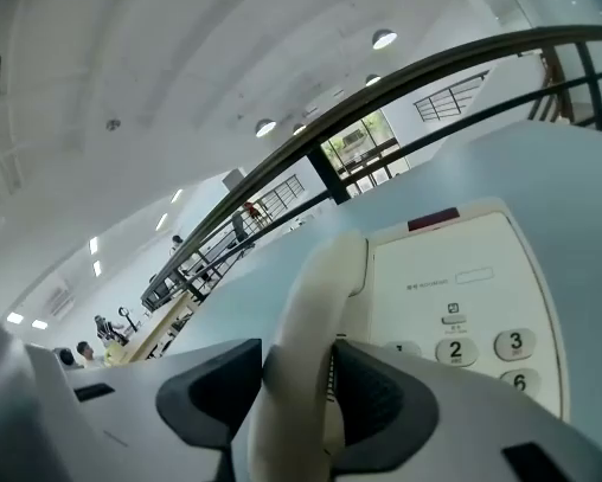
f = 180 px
Measured from the camera, point 418,122 sits behind point 151,129 by 267.0 centimeters.
The depth of point 179,251 is 109.7 centimeters.
The extra depth of point 237,188 over point 328,128 is 20.2 centimeters.
